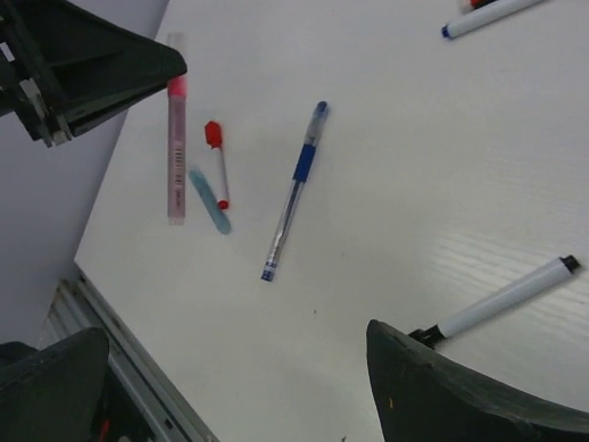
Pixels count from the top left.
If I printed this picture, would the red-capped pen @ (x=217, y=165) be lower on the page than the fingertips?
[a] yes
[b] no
[b] no
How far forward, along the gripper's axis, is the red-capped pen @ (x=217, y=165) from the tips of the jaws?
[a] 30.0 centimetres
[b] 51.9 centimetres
[a] 30.0 centimetres
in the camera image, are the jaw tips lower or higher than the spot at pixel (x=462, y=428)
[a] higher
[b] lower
[a] higher
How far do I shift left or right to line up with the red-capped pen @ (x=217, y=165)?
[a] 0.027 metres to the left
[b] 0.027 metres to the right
[a] 0.027 metres to the left
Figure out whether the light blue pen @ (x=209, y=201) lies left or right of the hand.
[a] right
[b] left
[b] left
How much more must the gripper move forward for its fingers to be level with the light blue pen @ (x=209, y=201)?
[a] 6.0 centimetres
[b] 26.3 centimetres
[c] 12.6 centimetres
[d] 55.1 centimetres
[b] 26.3 centimetres
